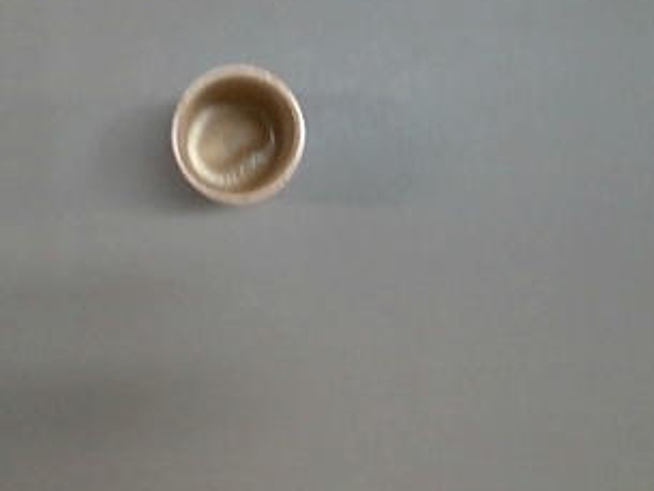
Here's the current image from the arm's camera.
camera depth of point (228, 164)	60.7 cm
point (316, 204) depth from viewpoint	63.7 cm
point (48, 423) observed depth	62.5 cm
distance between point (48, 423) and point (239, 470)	15.3 cm
